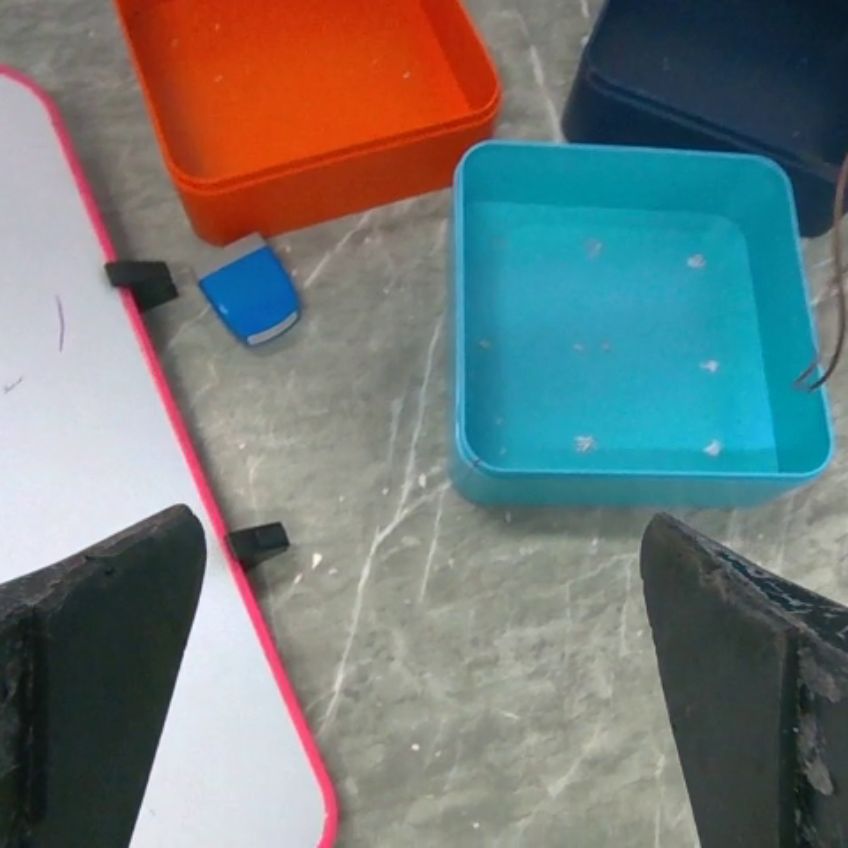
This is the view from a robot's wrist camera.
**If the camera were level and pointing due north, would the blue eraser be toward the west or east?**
west

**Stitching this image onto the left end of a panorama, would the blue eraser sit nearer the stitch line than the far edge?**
no

